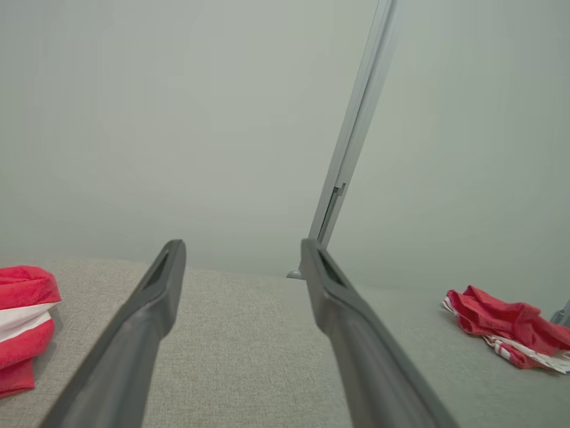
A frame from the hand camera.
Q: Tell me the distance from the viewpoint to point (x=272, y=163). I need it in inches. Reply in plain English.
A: The scene depth at point (x=272, y=163) is 27.9 inches.
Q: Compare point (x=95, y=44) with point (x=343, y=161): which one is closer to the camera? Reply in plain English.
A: Point (x=95, y=44) and point (x=343, y=161) differ in depth, and the closer of them is point (x=95, y=44).
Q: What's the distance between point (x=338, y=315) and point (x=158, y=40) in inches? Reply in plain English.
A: The actual distance between point (x=338, y=315) and point (x=158, y=40) is close to 26.3 inches.
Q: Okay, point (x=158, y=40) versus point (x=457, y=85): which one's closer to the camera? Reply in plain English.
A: Checking point (x=158, y=40) against point (x=457, y=85), the one with less depth is point (x=158, y=40).
